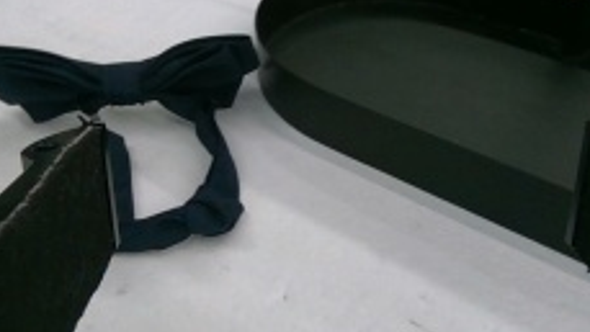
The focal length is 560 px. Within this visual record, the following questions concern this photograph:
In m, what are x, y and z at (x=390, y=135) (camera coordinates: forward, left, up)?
(0.225, -0.038, 0.013)

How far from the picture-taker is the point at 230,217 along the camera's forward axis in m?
0.204

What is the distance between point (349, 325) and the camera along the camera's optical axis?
0.624 ft

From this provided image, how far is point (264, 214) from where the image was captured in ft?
0.733

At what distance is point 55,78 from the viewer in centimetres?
23.1

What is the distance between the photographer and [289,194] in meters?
0.232

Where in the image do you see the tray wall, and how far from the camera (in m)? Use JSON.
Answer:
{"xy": [408, 142], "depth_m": 0.222}

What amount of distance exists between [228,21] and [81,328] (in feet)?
0.678

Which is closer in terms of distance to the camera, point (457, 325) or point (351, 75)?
point (457, 325)

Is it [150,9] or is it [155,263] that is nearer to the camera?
[155,263]

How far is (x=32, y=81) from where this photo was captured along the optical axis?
232 mm

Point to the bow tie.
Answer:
(124, 86)

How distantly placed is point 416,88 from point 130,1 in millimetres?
192

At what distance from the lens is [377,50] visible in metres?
0.312

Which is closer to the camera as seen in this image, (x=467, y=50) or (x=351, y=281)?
(x=351, y=281)

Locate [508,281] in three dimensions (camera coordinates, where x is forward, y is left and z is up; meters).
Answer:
(0.204, -0.076, -0.041)

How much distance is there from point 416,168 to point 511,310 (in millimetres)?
63

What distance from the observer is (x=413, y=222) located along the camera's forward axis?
0.222m

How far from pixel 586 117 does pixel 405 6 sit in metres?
0.129
